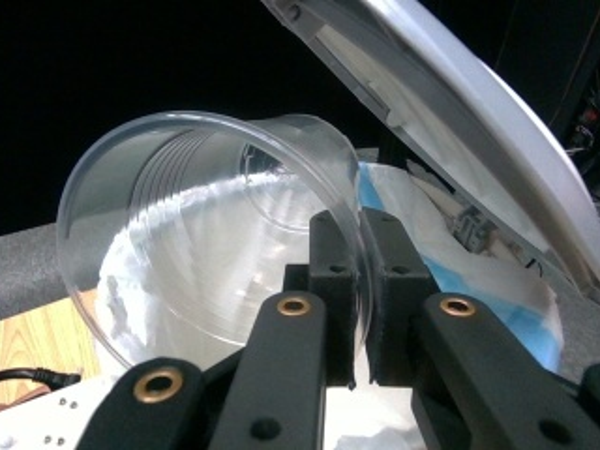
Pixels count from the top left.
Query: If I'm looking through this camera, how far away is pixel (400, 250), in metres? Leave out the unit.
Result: 0.087
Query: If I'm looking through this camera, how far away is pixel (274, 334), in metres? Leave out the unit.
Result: 0.066
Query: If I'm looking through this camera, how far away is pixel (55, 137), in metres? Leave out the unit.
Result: 1.139
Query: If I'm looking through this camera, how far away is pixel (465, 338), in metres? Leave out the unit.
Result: 0.063
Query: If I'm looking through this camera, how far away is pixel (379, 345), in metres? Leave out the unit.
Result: 0.081
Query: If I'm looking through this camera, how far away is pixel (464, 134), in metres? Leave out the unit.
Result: 0.082
